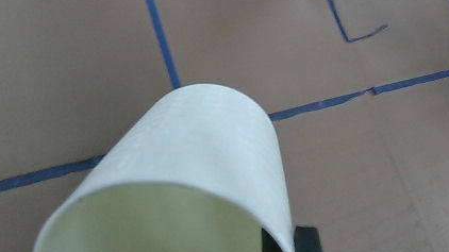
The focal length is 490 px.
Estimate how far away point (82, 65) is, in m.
0.49
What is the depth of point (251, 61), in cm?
57.5
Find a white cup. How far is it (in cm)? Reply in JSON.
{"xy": [164, 221], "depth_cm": 19.9}
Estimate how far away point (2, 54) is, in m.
0.46
